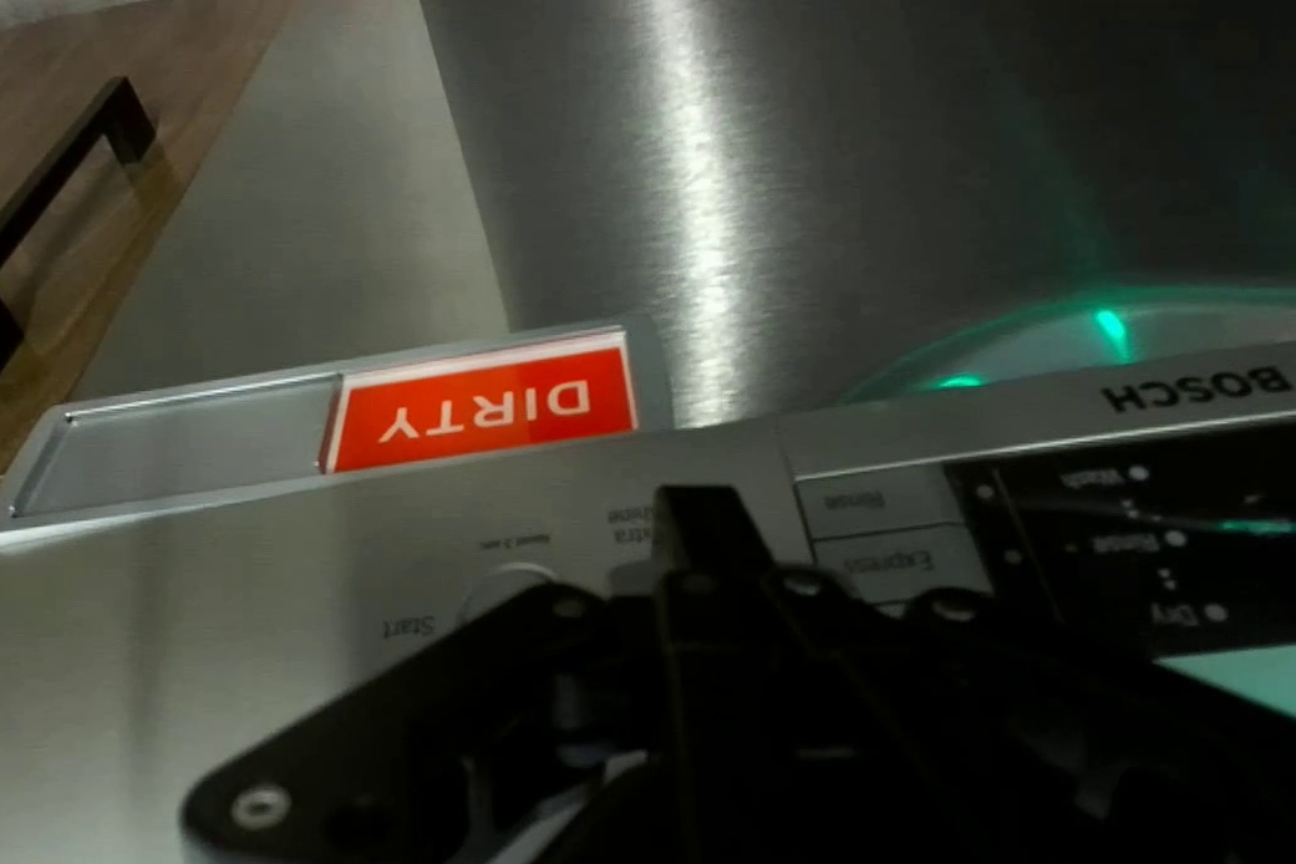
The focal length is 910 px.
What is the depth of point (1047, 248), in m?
0.256
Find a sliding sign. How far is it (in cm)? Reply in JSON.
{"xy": [535, 394], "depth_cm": 23.6}
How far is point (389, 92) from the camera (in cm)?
43.2
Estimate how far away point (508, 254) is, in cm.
30.2
